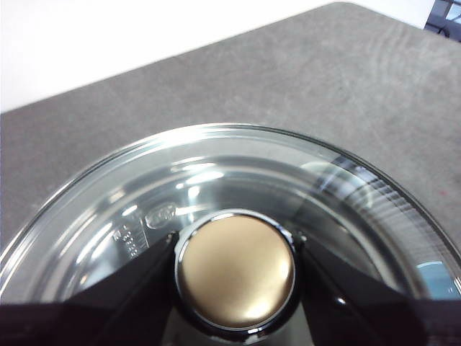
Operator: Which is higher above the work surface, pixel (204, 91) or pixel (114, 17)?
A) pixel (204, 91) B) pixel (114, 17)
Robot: B
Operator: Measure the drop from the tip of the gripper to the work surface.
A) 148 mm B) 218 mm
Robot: B
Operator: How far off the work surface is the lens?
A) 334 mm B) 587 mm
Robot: A
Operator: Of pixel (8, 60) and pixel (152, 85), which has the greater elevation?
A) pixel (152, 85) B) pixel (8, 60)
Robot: B
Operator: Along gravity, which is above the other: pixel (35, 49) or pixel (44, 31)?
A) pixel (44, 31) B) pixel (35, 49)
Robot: A
